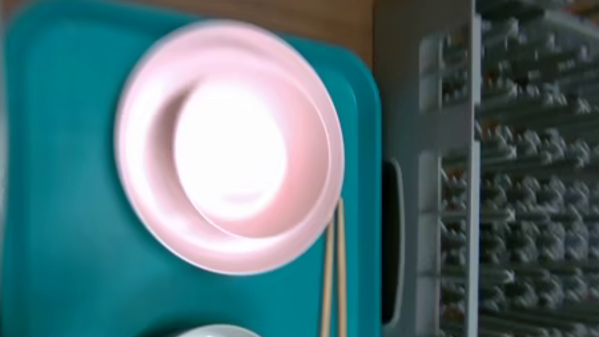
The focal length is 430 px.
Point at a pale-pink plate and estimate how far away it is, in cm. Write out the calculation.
Position in the image: (234, 204)
Opposite edges: (229, 21), (229, 273)
Size in the image = 273 - 21 = 252 px
Real size ≈ 18.6 cm
Depth = focal length · real size / size in the image = 430 · 18.6 / 252 = 31.7 cm
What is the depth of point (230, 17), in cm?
34.5
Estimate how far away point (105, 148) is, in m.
0.301
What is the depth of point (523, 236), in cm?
48.1
